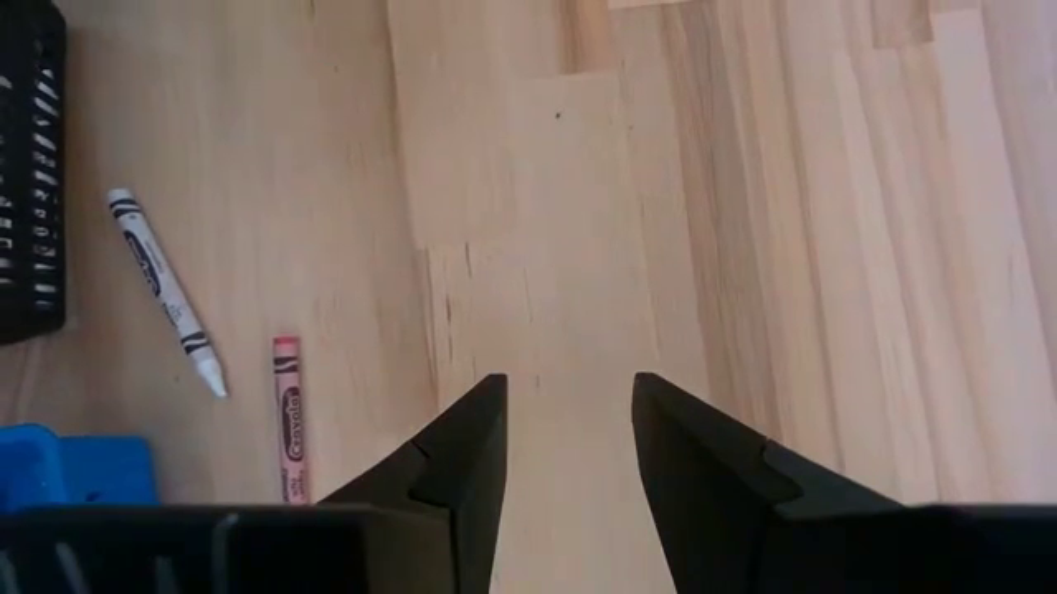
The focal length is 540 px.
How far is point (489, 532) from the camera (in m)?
0.08
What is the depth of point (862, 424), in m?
0.22
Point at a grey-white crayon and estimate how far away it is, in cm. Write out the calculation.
Position in the image: (159, 274)
Edges: (115, 190), (222, 396)
Apparent span = sqrt((222 - 115)**2 + (396 - 190)**2) = 232 px
Real span ~ 9.3 cm
Distance = focal length * real span / apparent span = 540 * 9.3 / 232 = 21.6 cm
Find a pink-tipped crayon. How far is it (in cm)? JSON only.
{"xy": [284, 345], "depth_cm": 21.3}
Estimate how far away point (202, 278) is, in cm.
21.5
